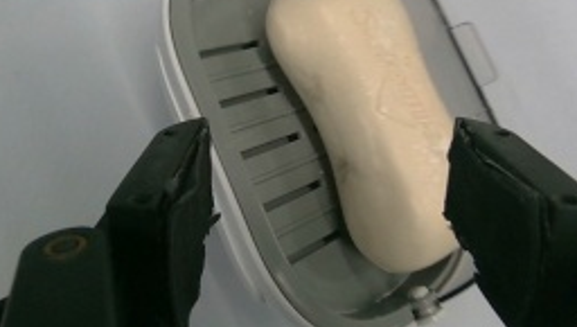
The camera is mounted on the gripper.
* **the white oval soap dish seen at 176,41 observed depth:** 5.8 in
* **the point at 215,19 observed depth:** 6.4 in
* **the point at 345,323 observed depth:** 5.6 in
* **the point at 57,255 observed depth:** 2.6 in
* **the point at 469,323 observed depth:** 7.5 in
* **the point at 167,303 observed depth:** 2.9 in
